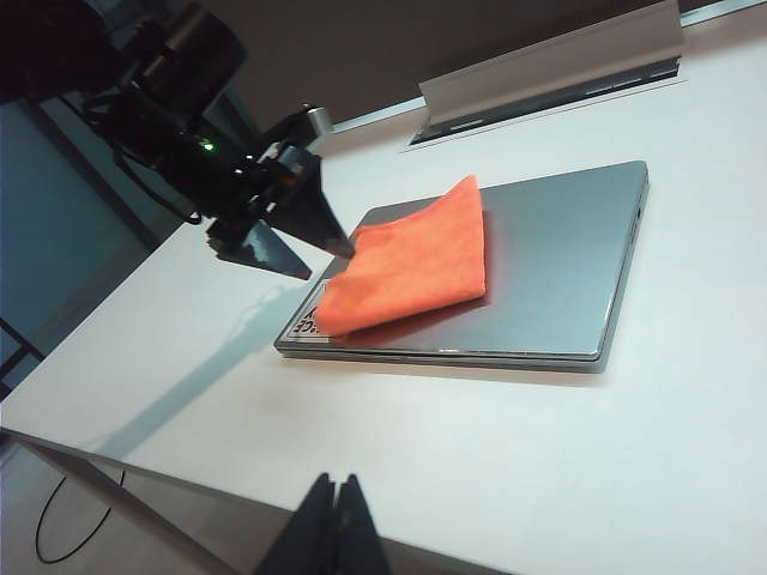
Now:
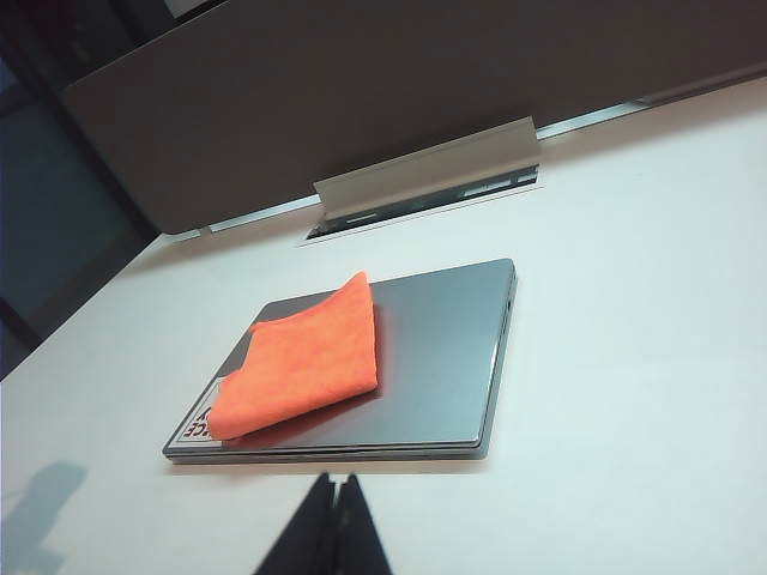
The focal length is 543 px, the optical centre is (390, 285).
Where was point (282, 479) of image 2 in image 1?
[386, 379]
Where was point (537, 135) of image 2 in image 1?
[681, 21]
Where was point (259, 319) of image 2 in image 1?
[363, 223]
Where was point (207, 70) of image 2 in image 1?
out of view
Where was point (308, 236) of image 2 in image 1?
[412, 141]
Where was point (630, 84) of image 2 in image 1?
out of view
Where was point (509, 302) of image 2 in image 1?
[640, 209]
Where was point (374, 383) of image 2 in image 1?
[482, 290]
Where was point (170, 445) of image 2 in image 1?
[281, 339]
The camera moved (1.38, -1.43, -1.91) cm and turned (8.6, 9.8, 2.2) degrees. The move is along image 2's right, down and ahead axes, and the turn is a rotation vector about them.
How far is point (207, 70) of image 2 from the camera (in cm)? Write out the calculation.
Match in image 1: out of view, so can't triangulate
Depth: about 87.1 cm
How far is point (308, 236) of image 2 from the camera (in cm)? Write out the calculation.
Match in image 1: (412, 141)
Lens distortion: small
Corrected for the turn = (412, 141) rotated by (-8.6, -9.8, -2.2) degrees = (315, 226)
Disparity in y = 226 - 236 = -10 px
Pixels from centre = 226 - 285 = -59 px
Depth = (focal length * move down - pixels from centre * move ahead) / disparity = (543 * (-1.43) - (-59) * (-1.91)) / (-10) = (-776.49 - 112.69) / (-10) = -889.18 / (-10) = 88.9 cm
